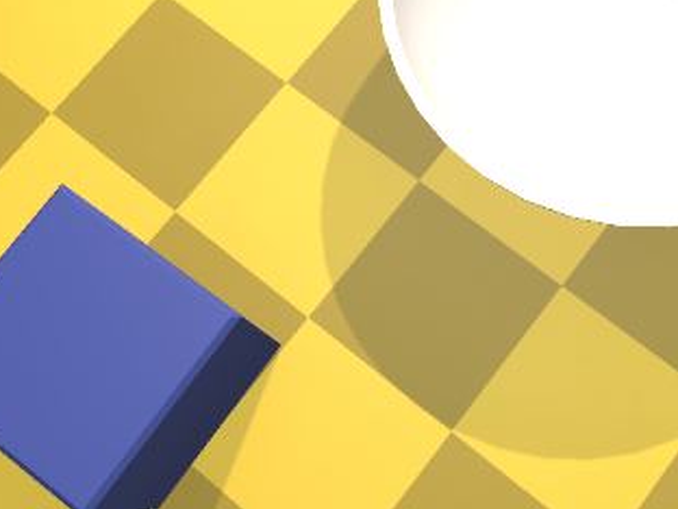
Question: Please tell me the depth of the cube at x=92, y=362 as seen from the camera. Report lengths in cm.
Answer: 17.8

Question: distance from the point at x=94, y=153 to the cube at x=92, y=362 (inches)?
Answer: 3.1

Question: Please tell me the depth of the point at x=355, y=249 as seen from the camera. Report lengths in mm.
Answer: 225

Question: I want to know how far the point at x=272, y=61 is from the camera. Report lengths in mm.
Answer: 239

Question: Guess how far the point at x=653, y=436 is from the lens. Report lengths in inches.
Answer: 8.2

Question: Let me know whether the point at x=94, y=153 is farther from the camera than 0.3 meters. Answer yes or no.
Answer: No.

